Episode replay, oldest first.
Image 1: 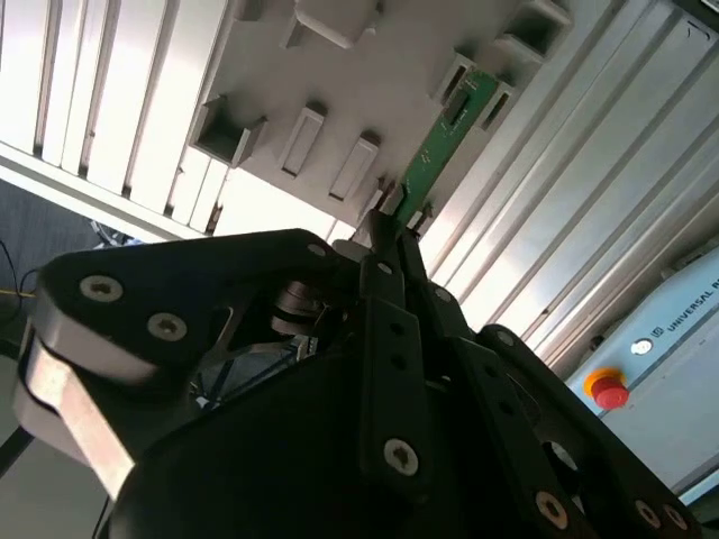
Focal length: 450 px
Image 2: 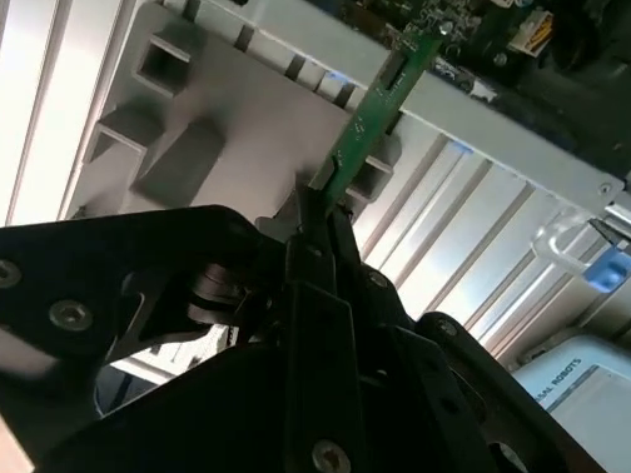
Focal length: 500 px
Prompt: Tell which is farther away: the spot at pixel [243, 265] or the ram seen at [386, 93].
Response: In this photo, of the spot at pixel [243, 265] and the ram seen at [386, 93], the more distant one is the ram seen at [386, 93].

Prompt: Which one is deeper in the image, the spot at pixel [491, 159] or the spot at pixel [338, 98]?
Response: When the spot at pixel [338, 98] and the spot at pixel [491, 159] are compared by camera distance, the farther is the spot at pixel [338, 98].

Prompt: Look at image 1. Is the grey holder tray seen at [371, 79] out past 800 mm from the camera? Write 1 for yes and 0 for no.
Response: 0

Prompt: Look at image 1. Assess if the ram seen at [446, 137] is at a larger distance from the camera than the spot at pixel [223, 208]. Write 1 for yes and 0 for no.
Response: 0

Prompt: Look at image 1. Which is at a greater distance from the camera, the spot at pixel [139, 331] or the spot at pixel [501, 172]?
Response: Seen from the camera, of the spot at pixel [139, 331] and the spot at pixel [501, 172] the further one is the spot at pixel [501, 172].

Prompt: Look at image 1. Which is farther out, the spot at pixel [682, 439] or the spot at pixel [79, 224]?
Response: From the camera's viewpoint, the farther of the spot at pixel [682, 439] and the spot at pixel [79, 224] is the spot at pixel [79, 224].

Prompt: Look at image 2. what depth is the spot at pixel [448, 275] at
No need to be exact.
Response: The z-distance from the camera to the spot at pixel [448, 275] is 424 mm.

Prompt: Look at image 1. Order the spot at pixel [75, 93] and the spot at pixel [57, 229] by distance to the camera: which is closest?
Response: Of the spot at pixel [75, 93] and the spot at pixel [57, 229], the camera is closer to the spot at pixel [75, 93].

